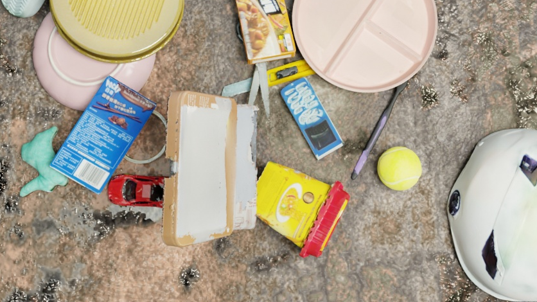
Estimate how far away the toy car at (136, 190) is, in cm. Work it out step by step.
Endpoints: (107, 189), (163, 192)
Real span ≈ 8.5 cm
Span in the image = √((163 − 107)² + (192 − 189)²) = 56 px
Focal length ≈ 590 px
Depth = focal length × real span / span in the image = 590 × 8.5 / 56 = 89.6 cm
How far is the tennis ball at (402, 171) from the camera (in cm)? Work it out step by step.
Endpoints: (376, 169), (422, 169)
Real span ≈ 6.8 cm
Span in the image = 422 − 376 = 46 px
Depth = focal length × real span / span in the image = 590 × 6.8 / 46 = 87.2 cm
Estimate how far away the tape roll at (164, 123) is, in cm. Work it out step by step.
Endpoints: (162, 115), (132, 163)
Real span ≈ 8.8 cm
Span in the image = √((162 − 132)² + (163 − 115)²) = 57 px
Depth = focal length × real span / span in the image = 590 × 8.8 / 57 = 91.1 cm
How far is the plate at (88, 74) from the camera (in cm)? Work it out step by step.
Endpoints: (33, 41), (144, 85)
Real span ≈ 18.5 cm
Span in the image = √((144 − 33)² + (85 − 41)²) = 119 px
Depth = focal length × real span / span in the image = 590 × 18.5 / 119 = 91.7 cm
